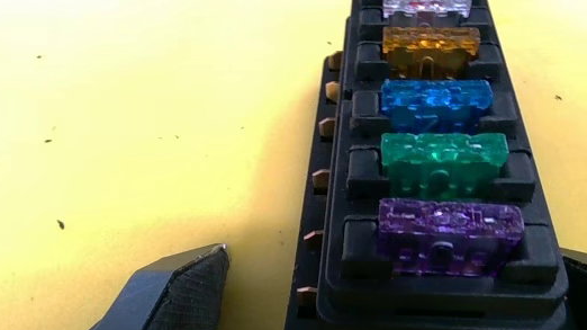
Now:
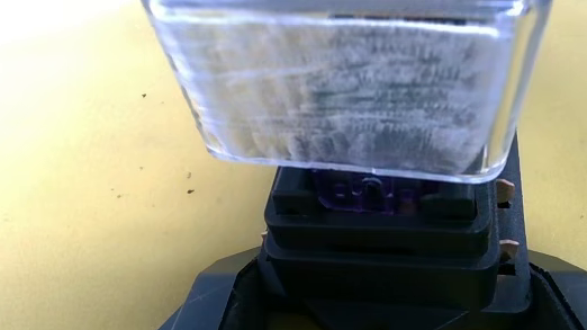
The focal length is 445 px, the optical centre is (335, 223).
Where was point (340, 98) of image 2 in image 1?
moved
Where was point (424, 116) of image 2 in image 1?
moved
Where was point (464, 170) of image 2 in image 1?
moved
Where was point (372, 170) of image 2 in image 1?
moved
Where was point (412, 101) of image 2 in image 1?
moved
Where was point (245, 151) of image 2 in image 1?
moved
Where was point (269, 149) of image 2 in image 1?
moved
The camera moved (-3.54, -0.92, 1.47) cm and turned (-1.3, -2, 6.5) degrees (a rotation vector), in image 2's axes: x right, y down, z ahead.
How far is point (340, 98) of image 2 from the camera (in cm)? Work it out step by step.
In image 1: it moved, so can't triangulate
Estimated depth: about 5.8 cm
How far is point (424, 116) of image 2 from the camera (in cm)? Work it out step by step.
In image 1: it moved, so can't triangulate
Estimated depth: about 5.9 cm
